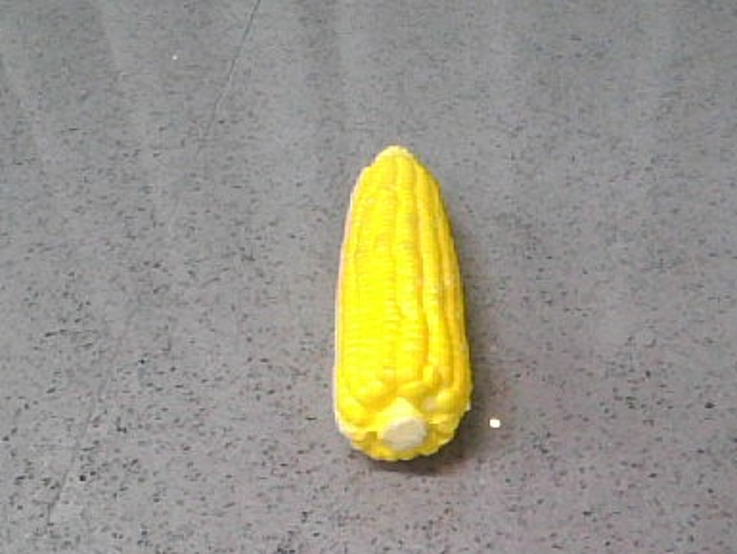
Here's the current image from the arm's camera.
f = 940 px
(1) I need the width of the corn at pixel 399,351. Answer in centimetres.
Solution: 4.6 centimetres
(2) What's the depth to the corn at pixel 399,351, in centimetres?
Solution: 31.6 centimetres
